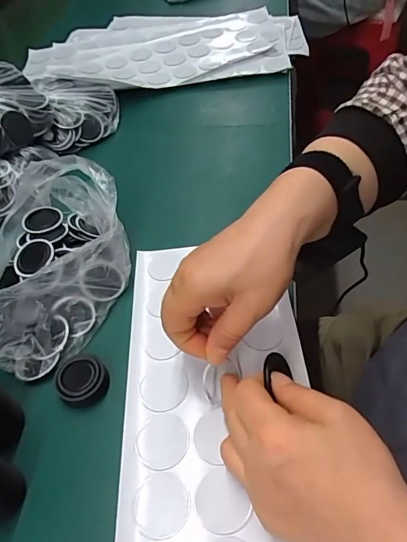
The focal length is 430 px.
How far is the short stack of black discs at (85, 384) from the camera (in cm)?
33.4
